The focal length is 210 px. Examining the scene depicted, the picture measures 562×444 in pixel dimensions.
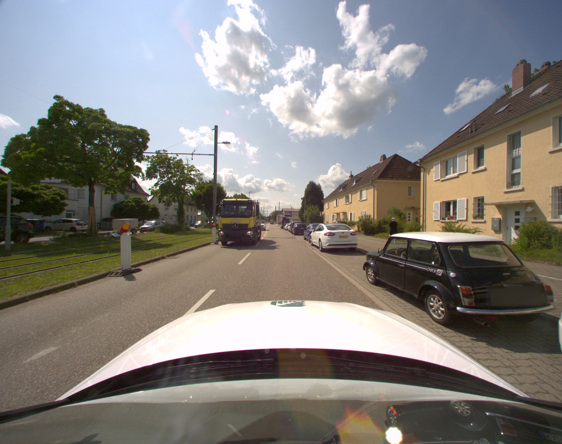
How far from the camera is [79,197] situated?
100 feet

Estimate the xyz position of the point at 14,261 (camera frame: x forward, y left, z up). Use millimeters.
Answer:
(8405, 10805, -1607)

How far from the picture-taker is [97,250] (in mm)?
11770

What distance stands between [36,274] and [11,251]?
7.23 metres

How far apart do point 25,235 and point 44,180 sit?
11.3 feet

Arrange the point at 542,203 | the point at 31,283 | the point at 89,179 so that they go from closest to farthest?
the point at 31,283 → the point at 542,203 → the point at 89,179

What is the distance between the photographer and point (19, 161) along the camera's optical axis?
1303 cm

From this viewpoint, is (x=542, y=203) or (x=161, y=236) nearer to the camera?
(x=542, y=203)

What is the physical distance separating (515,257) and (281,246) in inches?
442

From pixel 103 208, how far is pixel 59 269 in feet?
105

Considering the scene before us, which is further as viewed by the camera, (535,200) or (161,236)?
(161,236)

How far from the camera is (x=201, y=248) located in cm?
1269

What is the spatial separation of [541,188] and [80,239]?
2700 cm

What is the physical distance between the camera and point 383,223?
71.3ft

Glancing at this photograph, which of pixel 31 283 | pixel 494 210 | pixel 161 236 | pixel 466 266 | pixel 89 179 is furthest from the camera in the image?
pixel 161 236

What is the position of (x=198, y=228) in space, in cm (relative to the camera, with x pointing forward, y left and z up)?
(3967, 1622, -137)

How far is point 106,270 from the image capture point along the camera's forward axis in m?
6.43

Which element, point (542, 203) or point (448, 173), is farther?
point (448, 173)

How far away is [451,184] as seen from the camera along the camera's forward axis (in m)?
14.1

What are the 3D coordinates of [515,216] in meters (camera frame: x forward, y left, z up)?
(10.40, -11.40, 0.20)

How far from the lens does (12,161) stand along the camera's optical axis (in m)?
13.9

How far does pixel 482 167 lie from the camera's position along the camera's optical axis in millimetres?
11869

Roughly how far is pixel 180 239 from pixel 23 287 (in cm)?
1472
